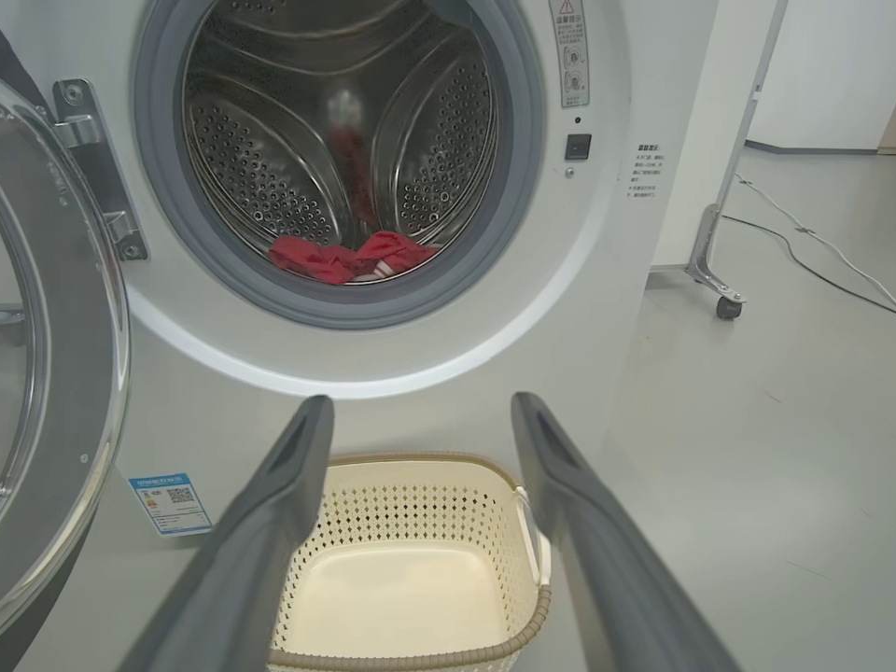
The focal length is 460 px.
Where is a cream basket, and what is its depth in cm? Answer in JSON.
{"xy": [415, 594], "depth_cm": 49.1}
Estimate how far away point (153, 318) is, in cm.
38.6
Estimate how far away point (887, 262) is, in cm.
126.4
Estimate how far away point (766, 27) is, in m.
0.819
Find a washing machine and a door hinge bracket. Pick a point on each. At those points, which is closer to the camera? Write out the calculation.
Washing machine: at (295, 199), depth ≈ 69.9 cm
Door hinge bracket: at (79, 129), depth ≈ 29.8 cm
Depths: 29.8 < 69.9
Answer: door hinge bracket
